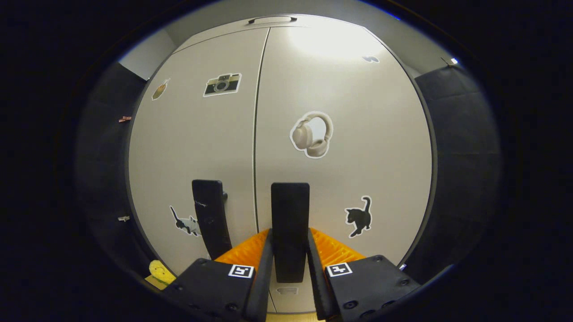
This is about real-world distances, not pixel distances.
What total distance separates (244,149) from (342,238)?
16.1 centimetres

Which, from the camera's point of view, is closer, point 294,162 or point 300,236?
point 300,236

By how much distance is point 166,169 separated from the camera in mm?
146

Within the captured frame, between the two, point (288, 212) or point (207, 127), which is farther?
point (207, 127)

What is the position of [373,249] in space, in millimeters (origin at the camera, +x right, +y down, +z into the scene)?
(120, 135, 139)

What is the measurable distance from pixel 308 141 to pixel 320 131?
0.058 ft

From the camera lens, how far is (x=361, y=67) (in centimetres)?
13.9

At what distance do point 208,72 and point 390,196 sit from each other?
1.034 ft

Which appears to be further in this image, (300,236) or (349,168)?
(349,168)

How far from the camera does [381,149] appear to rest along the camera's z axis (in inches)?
5.52

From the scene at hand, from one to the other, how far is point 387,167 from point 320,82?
14.0cm

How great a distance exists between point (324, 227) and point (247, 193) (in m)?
0.093

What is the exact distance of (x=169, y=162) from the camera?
0.146 meters

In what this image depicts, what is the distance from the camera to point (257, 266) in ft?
0.233

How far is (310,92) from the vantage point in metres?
0.142

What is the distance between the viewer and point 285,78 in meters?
0.142

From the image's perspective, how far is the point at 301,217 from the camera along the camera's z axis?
0.108 metres

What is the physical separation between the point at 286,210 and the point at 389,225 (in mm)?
151

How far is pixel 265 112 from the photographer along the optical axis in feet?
0.468

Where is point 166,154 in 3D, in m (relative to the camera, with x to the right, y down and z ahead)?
(-0.169, -0.016, 0.146)

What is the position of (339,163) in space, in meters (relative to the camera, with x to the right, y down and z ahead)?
(0.055, -0.001, 0.142)
